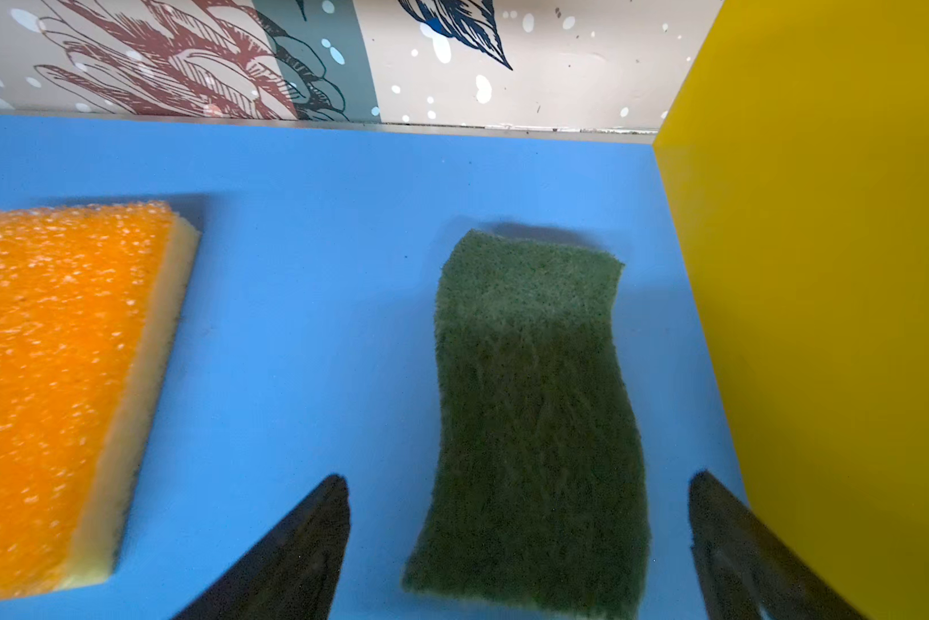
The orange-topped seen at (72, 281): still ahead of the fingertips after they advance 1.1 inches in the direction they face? Yes
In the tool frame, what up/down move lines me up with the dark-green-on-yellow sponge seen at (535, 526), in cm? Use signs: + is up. -2.3
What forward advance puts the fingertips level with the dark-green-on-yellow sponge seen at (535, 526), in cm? 0.7
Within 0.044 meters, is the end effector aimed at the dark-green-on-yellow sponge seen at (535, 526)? Yes
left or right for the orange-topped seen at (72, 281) left
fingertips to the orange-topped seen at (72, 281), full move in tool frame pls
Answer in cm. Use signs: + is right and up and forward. -15.3, 2.8, 5.1
